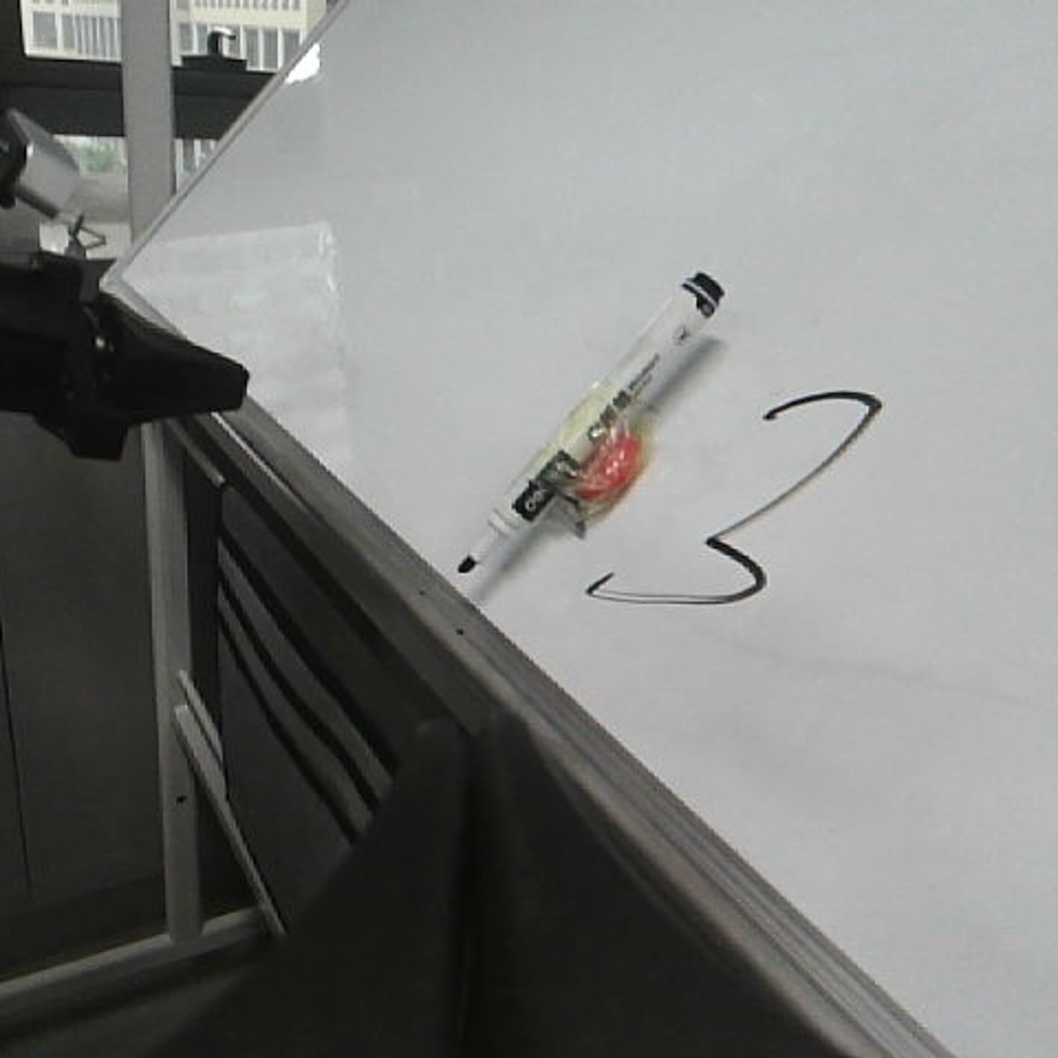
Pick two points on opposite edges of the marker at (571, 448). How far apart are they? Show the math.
True span ≈ 13.2 cm
Edges: (475, 567), (710, 279)
Span in the image = √((710 - 475)² + (567 - 279)²) = 372 px
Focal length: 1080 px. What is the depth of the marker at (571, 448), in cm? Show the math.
Depth = focal length × true span / span in the image = 1080 × 13.2 / 372 = 38.3 cm
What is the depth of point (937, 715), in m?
0.275
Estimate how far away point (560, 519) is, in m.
0.402
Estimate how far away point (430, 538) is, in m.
0.447
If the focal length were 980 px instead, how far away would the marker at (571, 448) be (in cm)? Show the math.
Depth = focal length × true span / span in the image = 980 × 13.2 / 372 = 34.8 cm
